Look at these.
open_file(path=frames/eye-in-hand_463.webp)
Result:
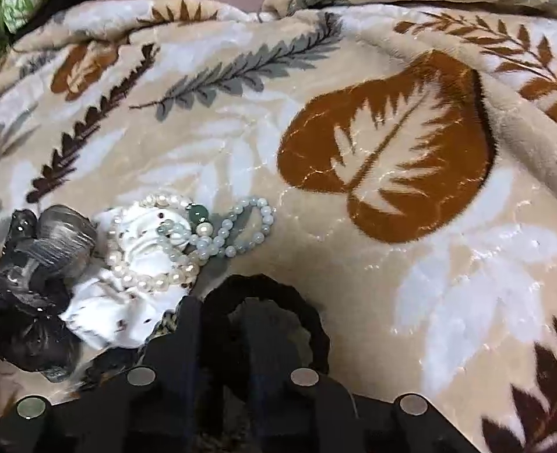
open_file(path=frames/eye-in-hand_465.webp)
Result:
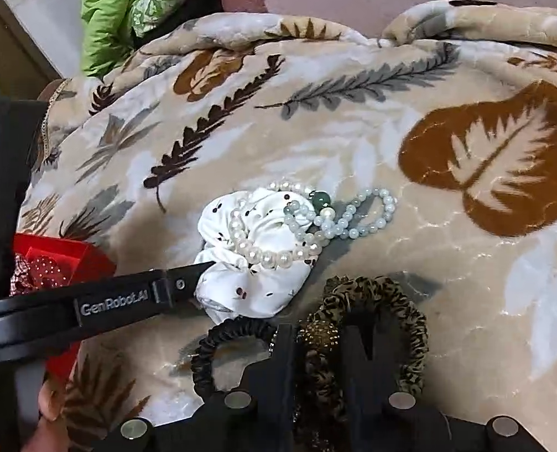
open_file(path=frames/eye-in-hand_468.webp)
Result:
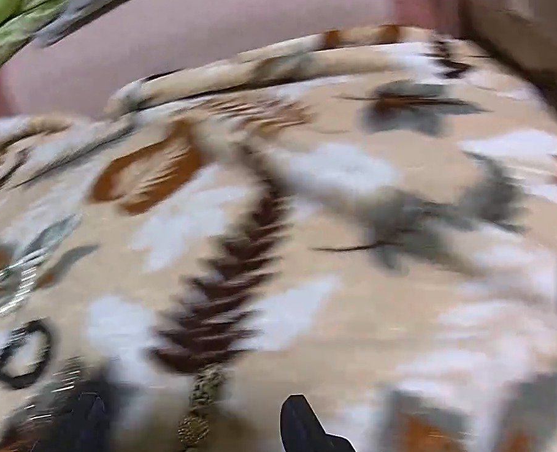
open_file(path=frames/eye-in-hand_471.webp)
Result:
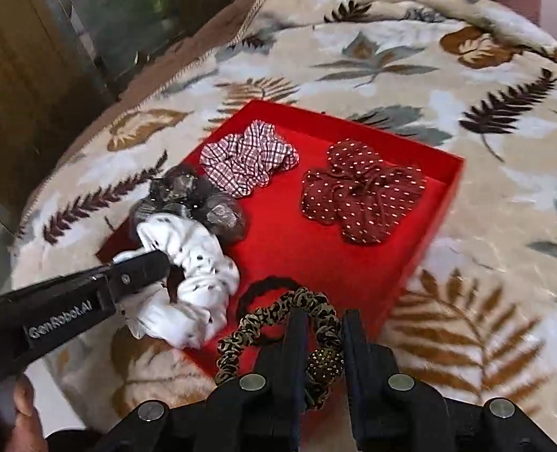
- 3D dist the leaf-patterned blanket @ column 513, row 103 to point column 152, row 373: 45 cm
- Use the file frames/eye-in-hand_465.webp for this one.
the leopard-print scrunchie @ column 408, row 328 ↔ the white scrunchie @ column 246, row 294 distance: 9 cm
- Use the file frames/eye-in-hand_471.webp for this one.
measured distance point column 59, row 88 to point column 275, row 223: 84 cm
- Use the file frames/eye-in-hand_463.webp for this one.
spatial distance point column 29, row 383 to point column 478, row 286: 26 cm
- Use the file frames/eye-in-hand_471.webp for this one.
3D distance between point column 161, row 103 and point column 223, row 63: 13 cm
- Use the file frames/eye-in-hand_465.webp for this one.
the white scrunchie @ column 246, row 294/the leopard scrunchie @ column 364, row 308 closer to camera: the leopard scrunchie
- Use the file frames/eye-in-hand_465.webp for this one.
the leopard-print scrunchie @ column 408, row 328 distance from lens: 13 cm
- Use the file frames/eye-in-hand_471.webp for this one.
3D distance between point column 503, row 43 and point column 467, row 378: 48 cm
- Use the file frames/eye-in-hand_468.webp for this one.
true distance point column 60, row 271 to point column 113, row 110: 34 cm
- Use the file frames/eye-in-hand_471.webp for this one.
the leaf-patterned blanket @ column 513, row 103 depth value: 29 cm
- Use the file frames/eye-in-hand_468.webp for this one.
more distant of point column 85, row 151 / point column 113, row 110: point column 113, row 110
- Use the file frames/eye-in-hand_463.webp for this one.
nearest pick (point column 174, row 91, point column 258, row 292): point column 258, row 292
